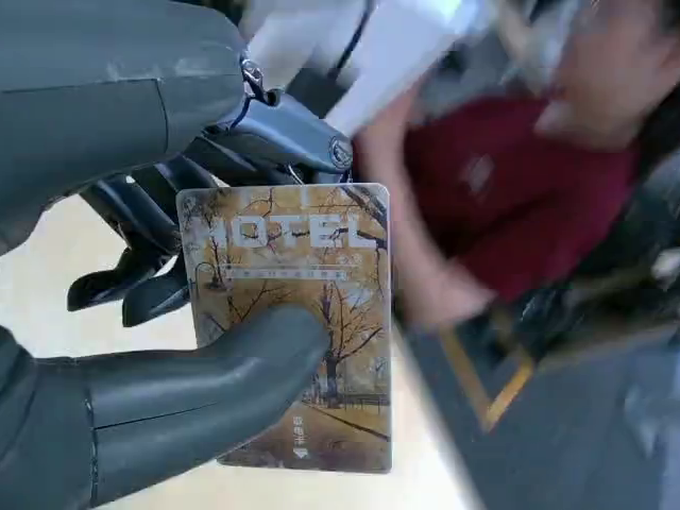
So how far away from us is the surface at (123, 337) in this picture? I need it in centimetres. Tell me briefly.
From the viewpoint of this photo, the surface at (123, 337) is 37.7 cm away.
Check: the surface at (115, 327) nearer than 28 cm to camera?
no
Find out if the surface at (113, 342) is farther than 60 cm from the camera
no
Let me check the distance from the surface at (123, 337) to the surface at (111, 339). I need it in centimetres. Tell me briefly.
distance from the surface at (123, 337) to the surface at (111, 339) is roughly 1.1 cm
